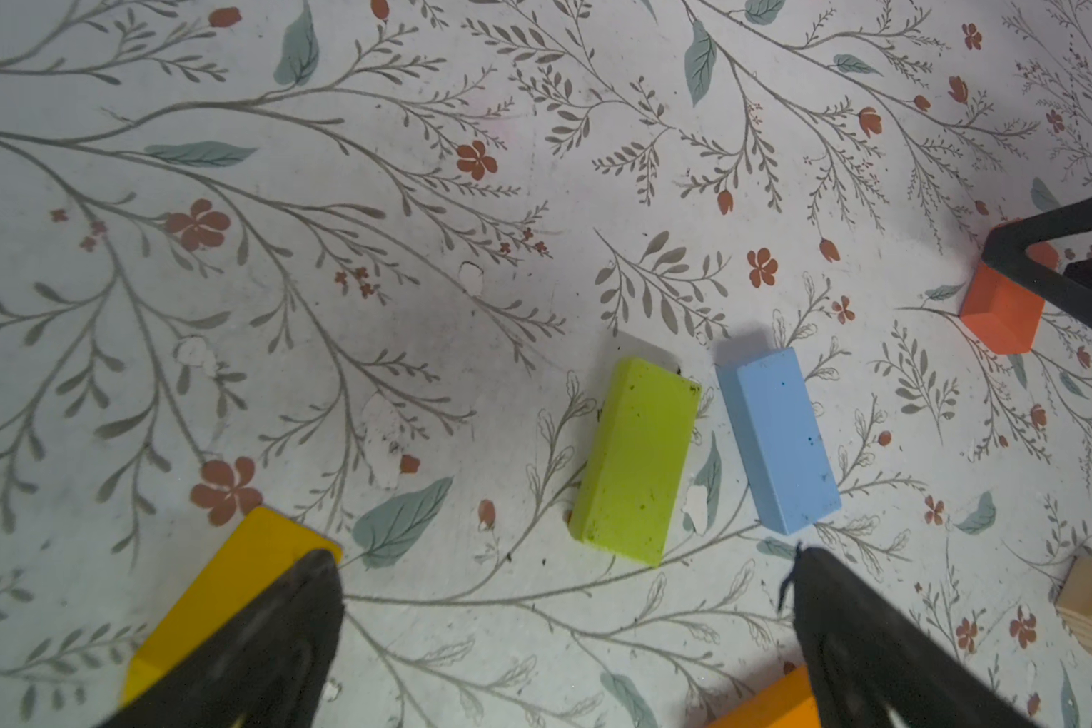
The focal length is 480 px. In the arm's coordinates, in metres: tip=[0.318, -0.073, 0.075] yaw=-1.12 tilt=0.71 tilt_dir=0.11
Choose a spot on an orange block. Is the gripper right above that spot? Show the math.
Orange block: at (1000, 311)
Where the gripper would land: (507, 506)
Offset right in the image ≈ 0.233 m
Offset up in the image ≈ 0.071 m
Image right, in the arm's axes = (cos(yaw), sin(yaw)) = (cos(-1.12), sin(-1.12)) = (0.436, -0.900)
Image up, in the arm's axes = (-sin(yaw), cos(yaw)) = (0.900, 0.436)
Move = offset right * image right + offset up * image up = 0.233 * (0.436, -0.900) + 0.071 * (0.900, 0.436) = (0.165, -0.179) m
Target = tip + move = (0.318, -0.073) + (0.165, -0.179) = (0.483, -0.252) m
Length of the move = sqrt(0.165^2 + (-0.179)^2) = 0.243 m
Lined up (within 0.02 m)? 0.243 >= 0.02, so no
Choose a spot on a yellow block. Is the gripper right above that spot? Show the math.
Yellow block: at (267, 543)
Where the gripper would land: (507, 506)
Offset right in the image ≈ -0.069 m
Offset up in the image ≈ -0.003 m
Image right, in the arm's axes = (cos(yaw), sin(yaw)) = (cos(-1.12), sin(-1.12)) = (0.436, -0.900)
Image up, in the arm's axes = (-sin(yaw), cos(yaw)) = (0.900, 0.436)
Move = offset right * image right + offset up * image up = -0.069 * (0.436, -0.900) + (-0.003) * (0.900, 0.436) = (-0.033, 0.061) m
Target = tip + move = (0.318, -0.073) + (-0.033, 0.061) = (0.285, -0.012) m
Length of the move = sqrt((-0.033)^2 + 0.061^2) = 0.069 m
Lined up (within 0.02 m)? 0.069 >= 0.02, so no
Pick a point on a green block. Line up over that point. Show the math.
Green block: at (629, 489)
Where the gripper would land: (507, 506)
Offset right in the image ≈ 0.038 m
Offset up in the image ≈ 0.006 m
Image right, in the arm's axes = (cos(yaw), sin(yaw)) = (cos(-1.12), sin(-1.12)) = (0.436, -0.900)
Image up, in the arm's axes = (-sin(yaw), cos(yaw)) = (0.900, 0.436)
Move = offset right * image right + offset up * image up = 0.038 * (0.436, -0.900) + 0.006 * (0.900, 0.436) = (0.022, -0.032) m
Target = tip + move = (0.318, -0.073) + (0.022, -0.032) = (0.340, -0.105) m
Length of the move = sqrt(0.022^2 + (-0.032)^2) = 0.039 m
Lined up before the move (within 0.02 m)? 0.039 >= 0.02, so no
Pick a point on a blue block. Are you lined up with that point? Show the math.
Blue block: at (766, 400)
Where the gripper would land: (507, 506)
Offset right in the image ≈ 0.097 m
Offset up in the image ≈ 0.033 m
Image right, in the arm's axes = (cos(yaw), sin(yaw)) = (cos(-1.12), sin(-1.12)) = (0.436, -0.900)
Image up, in the arm's axes = (-sin(yaw), cos(yaw)) = (0.900, 0.436)
Move = offset right * image right + offset up * image up = 0.097 * (0.436, -0.900) + 0.033 * (0.900, 0.436) = (0.072, -0.073) m
Target = tip + move = (0.318, -0.073) + (0.072, -0.073) = (0.390, -0.146) m
Length of the move = sqrt(0.072^2 + (-0.073)^2) = 0.103 m
Lined up (within 0.02 m)? 0.103 >= 0.02, so no
